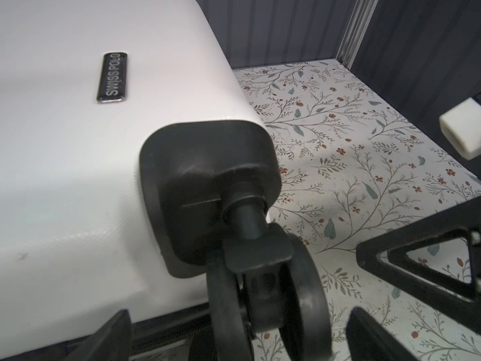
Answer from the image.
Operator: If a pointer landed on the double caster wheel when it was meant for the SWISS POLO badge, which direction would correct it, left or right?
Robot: Left.
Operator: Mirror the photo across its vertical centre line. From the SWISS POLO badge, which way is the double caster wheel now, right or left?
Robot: Left.
